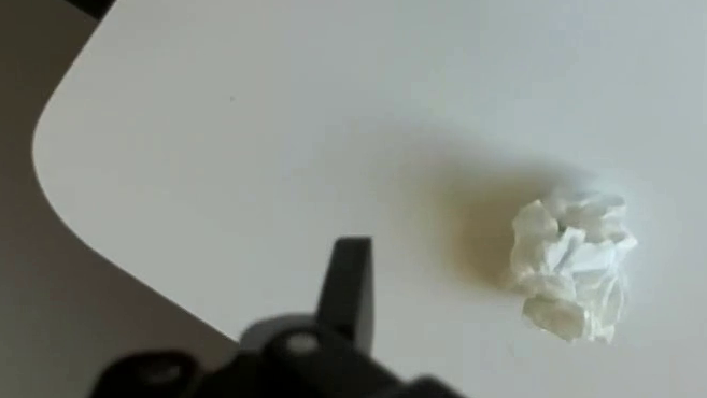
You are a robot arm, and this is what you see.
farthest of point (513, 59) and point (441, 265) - point (441, 265)
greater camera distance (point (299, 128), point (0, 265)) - point (0, 265)
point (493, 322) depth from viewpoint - 262 mm
